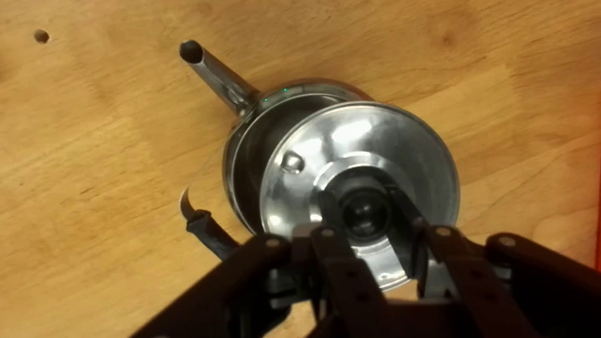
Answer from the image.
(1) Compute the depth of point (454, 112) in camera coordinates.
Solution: roughly 284mm
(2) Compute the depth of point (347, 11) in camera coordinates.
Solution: roughly 266mm
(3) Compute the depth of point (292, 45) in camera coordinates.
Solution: roughly 270mm
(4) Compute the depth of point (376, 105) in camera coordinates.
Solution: roughly 173mm
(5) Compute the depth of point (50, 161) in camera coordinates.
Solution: roughly 280mm
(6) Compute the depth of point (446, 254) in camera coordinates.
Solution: roughly 115mm
